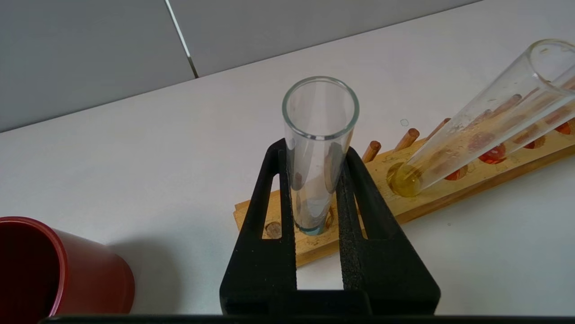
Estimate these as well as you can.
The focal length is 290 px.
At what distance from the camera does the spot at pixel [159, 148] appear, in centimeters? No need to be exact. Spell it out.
Twenty-nine centimetres.
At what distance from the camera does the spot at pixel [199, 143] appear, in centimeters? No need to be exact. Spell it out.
Twenty-nine centimetres.
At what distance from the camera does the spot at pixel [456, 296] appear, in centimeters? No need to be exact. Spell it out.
Twenty-three centimetres.
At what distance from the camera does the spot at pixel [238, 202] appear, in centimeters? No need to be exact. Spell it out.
Twenty-six centimetres.
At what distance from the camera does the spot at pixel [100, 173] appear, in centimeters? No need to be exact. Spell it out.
Twenty-eight centimetres.
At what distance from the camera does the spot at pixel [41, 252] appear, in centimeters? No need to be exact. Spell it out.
Twenty centimetres.
